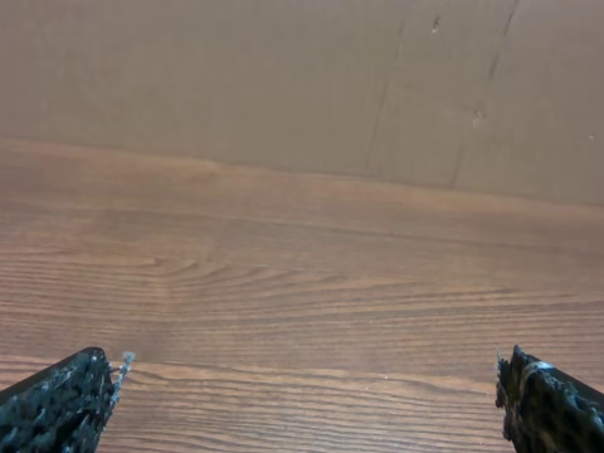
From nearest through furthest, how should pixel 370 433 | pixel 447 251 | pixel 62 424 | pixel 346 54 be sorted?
pixel 62 424 < pixel 370 433 < pixel 447 251 < pixel 346 54

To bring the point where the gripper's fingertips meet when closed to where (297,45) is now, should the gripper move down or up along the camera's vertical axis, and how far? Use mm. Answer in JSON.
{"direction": "up", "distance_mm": 274}

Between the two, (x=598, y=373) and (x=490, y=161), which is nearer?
(x=598, y=373)

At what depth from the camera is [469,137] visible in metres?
0.615

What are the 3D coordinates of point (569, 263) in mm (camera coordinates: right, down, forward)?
(331, 46, 494)

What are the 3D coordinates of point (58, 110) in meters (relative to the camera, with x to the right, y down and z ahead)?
(-0.338, -0.162, 0.573)

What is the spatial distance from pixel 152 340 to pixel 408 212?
37.0 centimetres

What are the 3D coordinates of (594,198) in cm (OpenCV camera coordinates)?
(49.8, -4.8, 67.6)

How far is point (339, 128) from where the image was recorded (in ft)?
1.968

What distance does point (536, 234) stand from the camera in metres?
0.549

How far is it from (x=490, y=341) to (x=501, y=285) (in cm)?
10.0

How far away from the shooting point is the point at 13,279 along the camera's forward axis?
0.343 meters

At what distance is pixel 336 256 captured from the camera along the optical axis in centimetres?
43.9

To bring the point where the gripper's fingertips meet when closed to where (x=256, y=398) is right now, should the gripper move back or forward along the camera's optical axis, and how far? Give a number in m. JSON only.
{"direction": "forward", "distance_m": 0.183}

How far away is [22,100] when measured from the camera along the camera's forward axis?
1.853 ft

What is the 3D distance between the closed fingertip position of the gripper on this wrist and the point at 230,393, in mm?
206

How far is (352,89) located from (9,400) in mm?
565

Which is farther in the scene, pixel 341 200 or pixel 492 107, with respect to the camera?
pixel 492 107

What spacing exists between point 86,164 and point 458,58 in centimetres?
52.3

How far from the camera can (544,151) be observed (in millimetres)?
630

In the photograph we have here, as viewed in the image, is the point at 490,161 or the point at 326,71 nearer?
the point at 326,71

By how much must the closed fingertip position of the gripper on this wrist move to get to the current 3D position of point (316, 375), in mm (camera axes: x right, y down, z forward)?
(9, 76, 206)

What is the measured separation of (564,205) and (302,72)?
47.4 centimetres

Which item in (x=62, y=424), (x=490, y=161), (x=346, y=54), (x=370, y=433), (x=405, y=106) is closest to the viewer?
(x=62, y=424)

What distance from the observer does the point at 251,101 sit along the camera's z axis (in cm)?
57.6

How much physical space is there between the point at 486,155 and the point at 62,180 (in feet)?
1.950

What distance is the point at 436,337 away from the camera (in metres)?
0.351
